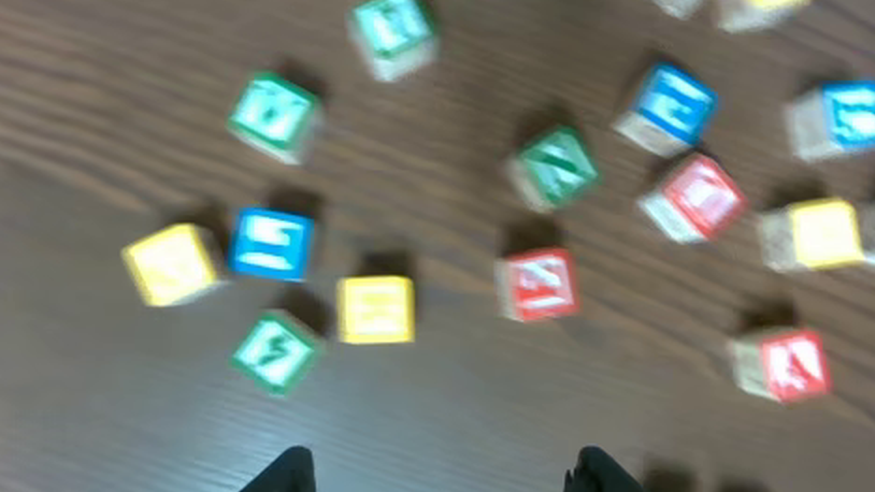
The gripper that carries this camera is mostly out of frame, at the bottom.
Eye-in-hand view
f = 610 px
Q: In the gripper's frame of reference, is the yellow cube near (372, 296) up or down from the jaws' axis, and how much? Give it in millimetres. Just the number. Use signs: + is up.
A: -65
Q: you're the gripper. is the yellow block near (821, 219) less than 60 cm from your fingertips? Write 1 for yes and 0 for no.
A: 1
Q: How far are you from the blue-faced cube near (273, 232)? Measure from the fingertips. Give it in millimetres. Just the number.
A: 207
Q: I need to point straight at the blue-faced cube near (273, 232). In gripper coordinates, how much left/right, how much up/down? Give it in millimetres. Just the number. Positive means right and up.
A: -76, -37
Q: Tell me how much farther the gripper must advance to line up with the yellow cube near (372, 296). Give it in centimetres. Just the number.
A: 17.8
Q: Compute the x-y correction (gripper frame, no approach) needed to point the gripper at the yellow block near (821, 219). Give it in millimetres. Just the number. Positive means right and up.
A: 191, -38
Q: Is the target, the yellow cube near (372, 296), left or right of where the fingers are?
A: left
